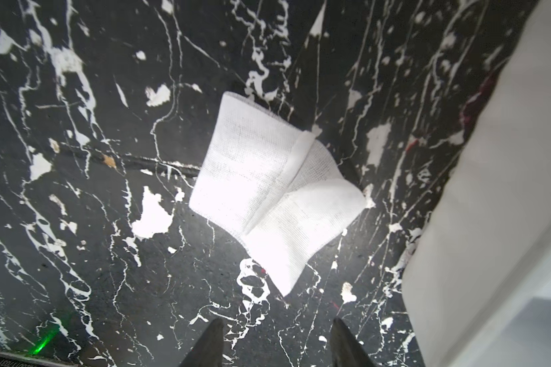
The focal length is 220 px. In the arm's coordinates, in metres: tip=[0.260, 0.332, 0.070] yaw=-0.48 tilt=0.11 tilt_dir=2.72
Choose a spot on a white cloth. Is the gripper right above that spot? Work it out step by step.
White cloth: pixel (273, 190)
Where the gripper would land: (288, 248)
Gap right in the picture ≈ -0.011 m
Gap up in the picture ≈ 0.036 m
Picture right, in the arm's axes = (cos(yaw), sin(yaw)) = (cos(-0.48), sin(-0.48)) = (0.887, -0.462)
Picture up, in the arm's axes = (-sin(yaw), cos(yaw)) = (0.462, 0.887)
Move = gap right × picture right + gap up × picture up = -0.011 × (0.887, -0.462) + 0.036 × (0.462, 0.887) = (0.007, 0.037) m
New position = tip + move = (0.260, 0.332) + (0.007, 0.037) = (0.267, 0.369) m
Length of the move = √(0.007² + 0.037²) = 0.038 m
Lined up (within 0.02 m)? 0.038 ≥ 0.02, so no
